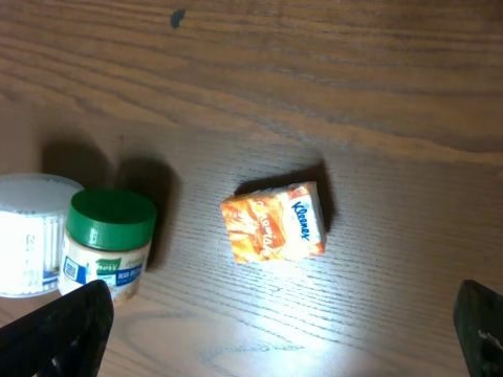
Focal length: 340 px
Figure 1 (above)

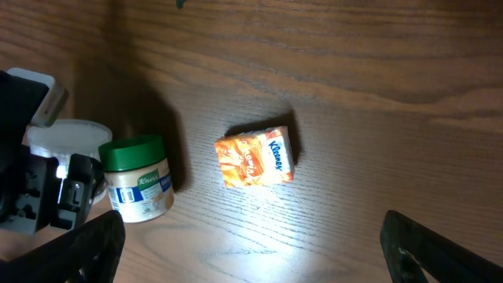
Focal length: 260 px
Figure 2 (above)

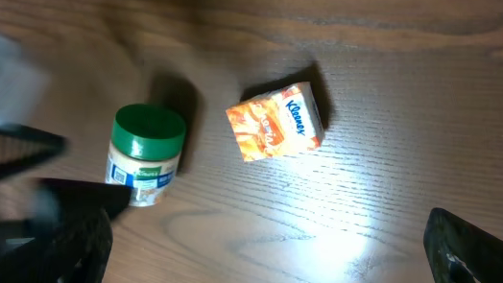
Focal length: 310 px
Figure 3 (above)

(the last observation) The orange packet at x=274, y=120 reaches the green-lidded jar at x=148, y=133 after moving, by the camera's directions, 11.2 centimeters to the left, 1.2 centimeters down and 2.9 centimeters forward.
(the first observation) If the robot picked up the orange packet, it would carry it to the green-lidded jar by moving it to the left in the frame.
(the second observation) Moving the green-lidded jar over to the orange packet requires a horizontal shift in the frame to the right.
